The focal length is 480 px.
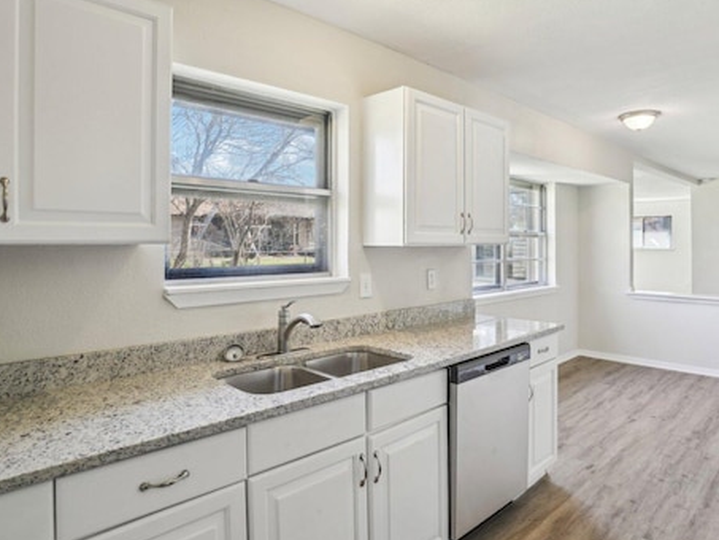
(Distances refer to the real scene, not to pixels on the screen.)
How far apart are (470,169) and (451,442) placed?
56.9 inches

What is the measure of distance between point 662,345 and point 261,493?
16.1 ft

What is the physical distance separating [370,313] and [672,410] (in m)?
2.90

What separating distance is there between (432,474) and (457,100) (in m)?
2.24

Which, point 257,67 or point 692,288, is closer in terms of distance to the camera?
point 257,67

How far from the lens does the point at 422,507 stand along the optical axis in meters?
1.94

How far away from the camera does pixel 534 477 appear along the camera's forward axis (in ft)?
8.46

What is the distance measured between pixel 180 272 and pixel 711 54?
3.03 metres

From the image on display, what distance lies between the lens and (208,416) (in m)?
1.40

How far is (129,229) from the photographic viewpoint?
1598 millimetres

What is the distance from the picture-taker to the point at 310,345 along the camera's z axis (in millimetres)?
2302

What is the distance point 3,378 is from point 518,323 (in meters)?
2.32

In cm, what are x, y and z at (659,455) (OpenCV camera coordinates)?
(195, 120, 294)

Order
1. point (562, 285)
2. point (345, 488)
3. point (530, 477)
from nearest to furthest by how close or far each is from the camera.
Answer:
point (345, 488)
point (530, 477)
point (562, 285)

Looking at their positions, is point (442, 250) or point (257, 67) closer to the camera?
point (257, 67)

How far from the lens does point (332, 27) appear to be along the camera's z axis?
2.37 metres

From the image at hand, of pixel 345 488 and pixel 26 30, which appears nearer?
pixel 26 30

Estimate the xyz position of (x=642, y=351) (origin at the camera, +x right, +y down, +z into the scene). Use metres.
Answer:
(3.15, 0.91, 5.01)

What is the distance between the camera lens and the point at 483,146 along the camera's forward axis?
268 centimetres

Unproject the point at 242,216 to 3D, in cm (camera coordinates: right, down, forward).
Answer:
(-53, -25, 225)

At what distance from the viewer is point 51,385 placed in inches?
67.1

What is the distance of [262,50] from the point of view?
2.15 metres

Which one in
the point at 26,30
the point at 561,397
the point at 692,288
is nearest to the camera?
the point at 26,30
